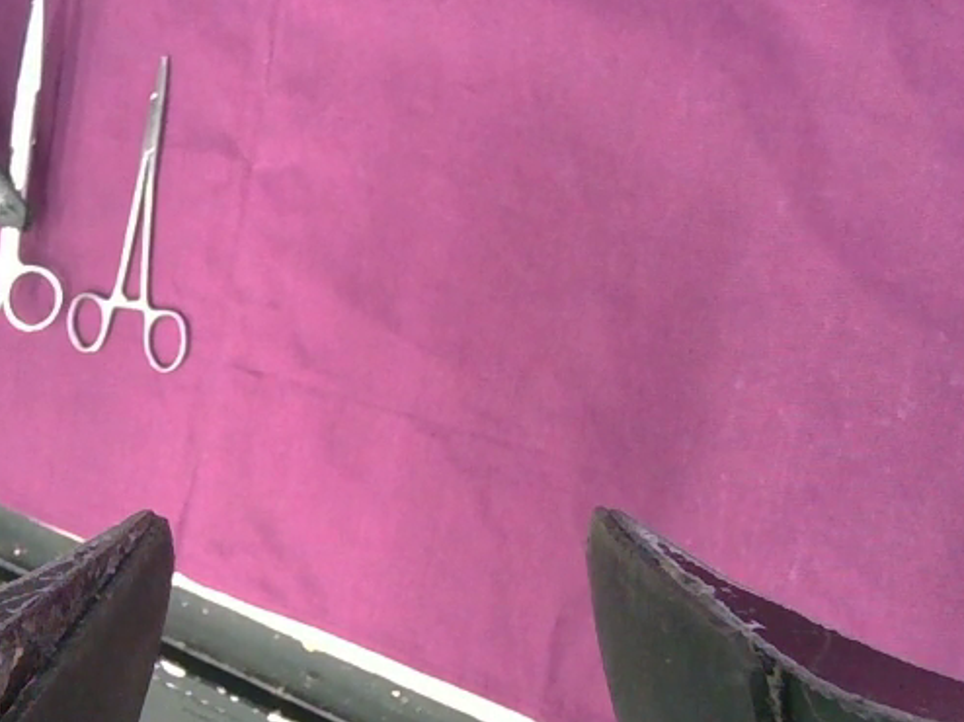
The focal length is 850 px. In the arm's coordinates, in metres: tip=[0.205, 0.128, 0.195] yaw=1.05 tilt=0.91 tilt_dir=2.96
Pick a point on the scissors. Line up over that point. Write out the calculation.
Scissors: pixel (6, 270)
Spot straight below the gripper: (577, 451)
Error right in the image ≈ -0.286 m
Error up in the image ≈ 0.082 m
Image right, in the arm's axes = (cos(yaw), sin(yaw)) = (cos(1.05), sin(1.05)) = (0.498, 0.867)
Image up, in the arm's axes = (-sin(yaw), cos(yaw)) = (-0.867, 0.498)
Move = error right × image right + error up × image up = -0.286 × (0.498, 0.867) + 0.082 × (-0.867, 0.498) = (-0.214, -0.207) m
Goal = tip + move = (0.205, 0.128) + (-0.214, -0.207) = (-0.009, -0.079) m
Distance to move = √((-0.214)² + (-0.207)²) = 0.298 m
Lined up already (within 0.02 m)? 0.298 ≥ 0.02, so no
